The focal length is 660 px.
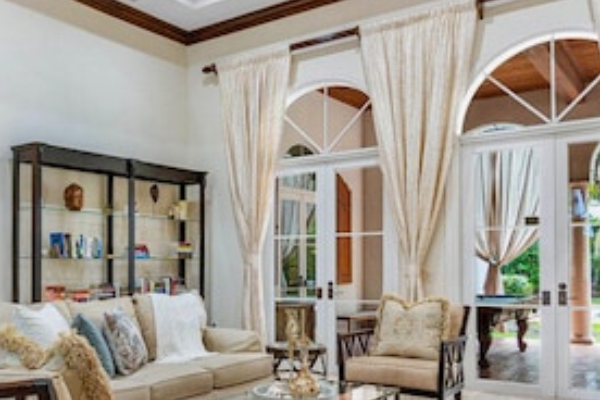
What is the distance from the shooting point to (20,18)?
5.97 m

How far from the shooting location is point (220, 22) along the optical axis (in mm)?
7557

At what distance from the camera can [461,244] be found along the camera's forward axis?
6235 mm

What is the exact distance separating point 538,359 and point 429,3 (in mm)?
3338

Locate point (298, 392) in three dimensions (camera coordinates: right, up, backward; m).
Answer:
(-0.01, -0.95, -3.16)

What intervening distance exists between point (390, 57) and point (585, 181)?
2039mm

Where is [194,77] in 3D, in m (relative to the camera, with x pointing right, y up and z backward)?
(-1.27, 1.41, -7.88)

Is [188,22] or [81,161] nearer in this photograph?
[81,161]

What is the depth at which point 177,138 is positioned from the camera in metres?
7.67

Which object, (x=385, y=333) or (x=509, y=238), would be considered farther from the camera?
(x=509, y=238)

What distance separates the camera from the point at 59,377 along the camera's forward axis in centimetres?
190

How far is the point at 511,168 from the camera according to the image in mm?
6162

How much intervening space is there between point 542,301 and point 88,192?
4251 millimetres

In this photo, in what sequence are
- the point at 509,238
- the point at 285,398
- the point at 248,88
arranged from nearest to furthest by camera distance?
1. the point at 285,398
2. the point at 509,238
3. the point at 248,88

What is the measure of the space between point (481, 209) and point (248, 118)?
2.61 meters

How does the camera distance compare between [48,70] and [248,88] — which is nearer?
[48,70]

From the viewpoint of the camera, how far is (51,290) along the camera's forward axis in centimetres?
568

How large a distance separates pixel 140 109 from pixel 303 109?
1.76m

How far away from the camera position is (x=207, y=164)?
7.64 m

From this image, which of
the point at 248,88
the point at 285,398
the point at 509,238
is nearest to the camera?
the point at 285,398

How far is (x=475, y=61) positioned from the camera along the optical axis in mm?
6264

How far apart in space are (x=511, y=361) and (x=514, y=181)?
5.26 ft

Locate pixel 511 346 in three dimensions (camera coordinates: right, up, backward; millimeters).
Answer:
(1866, -1337, -6011)
